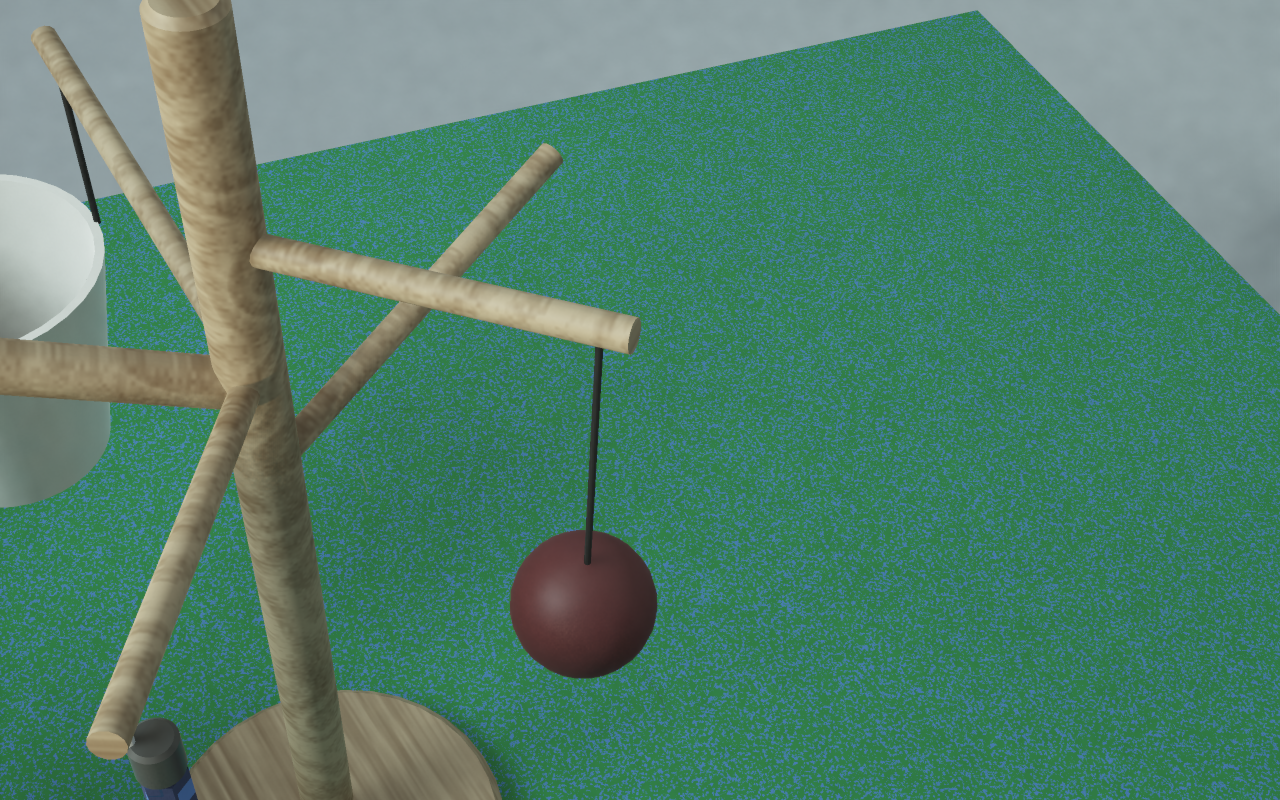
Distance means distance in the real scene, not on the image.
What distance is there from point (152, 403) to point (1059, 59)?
6.341 ft

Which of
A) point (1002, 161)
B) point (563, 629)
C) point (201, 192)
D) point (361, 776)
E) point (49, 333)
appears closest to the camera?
point (201, 192)

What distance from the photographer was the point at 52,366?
0.38m

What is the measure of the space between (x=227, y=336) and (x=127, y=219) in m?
0.49

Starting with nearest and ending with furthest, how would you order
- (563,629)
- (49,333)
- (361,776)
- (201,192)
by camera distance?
(201,192) < (563,629) < (49,333) < (361,776)

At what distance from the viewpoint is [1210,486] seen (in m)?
0.74

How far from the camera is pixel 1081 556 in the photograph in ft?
2.33

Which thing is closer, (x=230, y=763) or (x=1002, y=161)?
(x=230, y=763)

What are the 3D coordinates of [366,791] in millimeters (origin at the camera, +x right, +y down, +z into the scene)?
(-104, 149, 596)

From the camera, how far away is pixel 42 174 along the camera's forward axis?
1.85 meters

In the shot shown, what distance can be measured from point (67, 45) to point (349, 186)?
134.9 cm

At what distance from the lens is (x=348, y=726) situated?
2.017ft

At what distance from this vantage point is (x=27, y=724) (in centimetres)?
62.3

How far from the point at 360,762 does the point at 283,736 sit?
0.03 metres

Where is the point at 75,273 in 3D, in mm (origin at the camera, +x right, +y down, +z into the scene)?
(-190, -43, 528)

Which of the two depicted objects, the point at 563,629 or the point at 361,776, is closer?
the point at 563,629

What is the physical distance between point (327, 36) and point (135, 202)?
67.80 inches

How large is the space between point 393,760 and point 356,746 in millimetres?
16

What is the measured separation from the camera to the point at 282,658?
483 millimetres

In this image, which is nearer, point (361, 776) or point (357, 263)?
point (357, 263)

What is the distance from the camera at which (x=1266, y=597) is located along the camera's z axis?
0.70 m

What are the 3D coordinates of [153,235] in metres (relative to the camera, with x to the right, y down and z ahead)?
(-0.131, -0.044, 0.422)

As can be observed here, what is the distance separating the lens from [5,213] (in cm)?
52.4
